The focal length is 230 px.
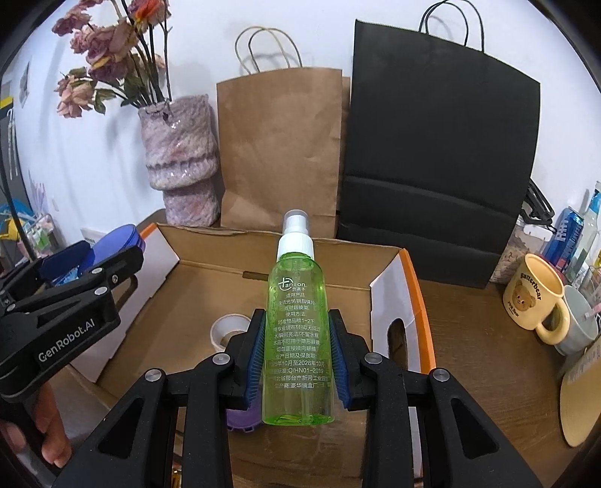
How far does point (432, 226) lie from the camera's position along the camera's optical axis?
0.827ft

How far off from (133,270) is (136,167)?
0.506 meters

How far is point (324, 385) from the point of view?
8.4cm

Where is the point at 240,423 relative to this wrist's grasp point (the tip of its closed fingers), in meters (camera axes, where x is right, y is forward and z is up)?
(-0.044, 0.009, -0.093)

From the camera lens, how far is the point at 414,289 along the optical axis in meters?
0.183

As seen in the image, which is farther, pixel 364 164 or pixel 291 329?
pixel 364 164

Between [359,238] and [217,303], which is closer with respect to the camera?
[217,303]

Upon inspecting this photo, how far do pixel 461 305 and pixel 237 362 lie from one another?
30.3 centimetres

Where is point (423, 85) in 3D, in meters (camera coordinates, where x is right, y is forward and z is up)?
(0.134, 0.168, 0.180)

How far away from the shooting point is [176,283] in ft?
0.918

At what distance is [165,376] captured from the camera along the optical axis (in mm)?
62

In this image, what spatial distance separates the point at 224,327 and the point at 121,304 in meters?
0.136

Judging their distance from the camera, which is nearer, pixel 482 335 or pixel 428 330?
pixel 428 330

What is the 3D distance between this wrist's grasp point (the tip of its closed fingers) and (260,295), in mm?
148

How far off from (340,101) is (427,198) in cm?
16.5

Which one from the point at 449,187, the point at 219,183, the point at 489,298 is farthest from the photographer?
the point at 219,183

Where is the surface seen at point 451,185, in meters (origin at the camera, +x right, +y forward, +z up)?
(0.180, 0.218, 0.081)

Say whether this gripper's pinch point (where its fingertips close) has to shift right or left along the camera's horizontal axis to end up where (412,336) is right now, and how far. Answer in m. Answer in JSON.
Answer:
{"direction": "right", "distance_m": 0.090}

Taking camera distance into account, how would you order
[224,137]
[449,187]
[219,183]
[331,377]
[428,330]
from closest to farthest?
[331,377], [428,330], [449,187], [224,137], [219,183]

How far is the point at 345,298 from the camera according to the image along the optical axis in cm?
26.6

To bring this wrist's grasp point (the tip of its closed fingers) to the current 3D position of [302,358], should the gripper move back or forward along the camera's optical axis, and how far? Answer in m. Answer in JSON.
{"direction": "back", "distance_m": 0.043}

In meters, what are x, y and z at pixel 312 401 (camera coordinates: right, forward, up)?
(0.006, 0.077, -0.057)

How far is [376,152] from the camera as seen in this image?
227mm

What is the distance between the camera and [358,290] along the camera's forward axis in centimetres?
27.4

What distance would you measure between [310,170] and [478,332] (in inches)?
12.24

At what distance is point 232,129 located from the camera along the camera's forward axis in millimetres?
311

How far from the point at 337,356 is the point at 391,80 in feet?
0.842
